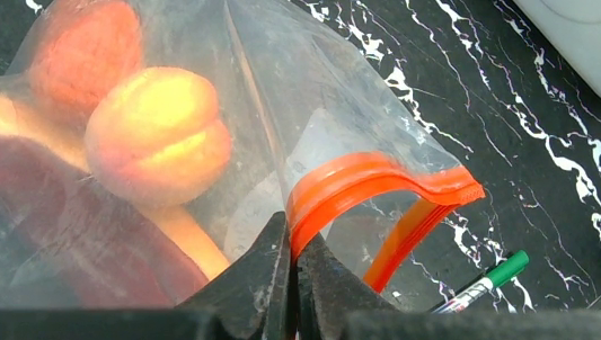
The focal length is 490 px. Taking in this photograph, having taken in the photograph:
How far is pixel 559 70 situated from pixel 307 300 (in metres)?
0.472

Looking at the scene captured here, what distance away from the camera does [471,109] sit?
41.9cm

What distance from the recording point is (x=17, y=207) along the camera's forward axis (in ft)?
0.925

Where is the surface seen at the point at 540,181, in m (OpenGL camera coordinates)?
(0.207, -0.010, -0.419)

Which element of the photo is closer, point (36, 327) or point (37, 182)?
point (36, 327)

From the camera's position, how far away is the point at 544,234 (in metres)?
0.403

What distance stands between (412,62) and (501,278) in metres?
0.189

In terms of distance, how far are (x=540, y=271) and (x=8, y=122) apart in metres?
0.398

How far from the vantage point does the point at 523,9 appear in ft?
1.505

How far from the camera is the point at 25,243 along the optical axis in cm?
28.0

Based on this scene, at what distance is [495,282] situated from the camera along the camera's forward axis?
36.9cm

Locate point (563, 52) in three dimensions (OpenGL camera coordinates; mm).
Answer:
(249, 112, -457)

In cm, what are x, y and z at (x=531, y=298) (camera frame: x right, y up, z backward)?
(18.1, -10.1, -38.1)

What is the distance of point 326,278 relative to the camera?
0.307 feet

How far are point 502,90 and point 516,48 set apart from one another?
0.053 metres

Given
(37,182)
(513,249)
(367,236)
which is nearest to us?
(37,182)

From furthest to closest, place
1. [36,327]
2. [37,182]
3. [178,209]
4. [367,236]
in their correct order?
[367,236] → [37,182] → [178,209] → [36,327]

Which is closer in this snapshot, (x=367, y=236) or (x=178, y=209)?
(x=178, y=209)

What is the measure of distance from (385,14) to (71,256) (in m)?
0.311

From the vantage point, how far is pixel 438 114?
1.335 ft

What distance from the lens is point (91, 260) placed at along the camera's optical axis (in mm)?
276

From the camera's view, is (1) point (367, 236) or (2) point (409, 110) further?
(2) point (409, 110)

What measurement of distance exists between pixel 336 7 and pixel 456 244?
0.217 m
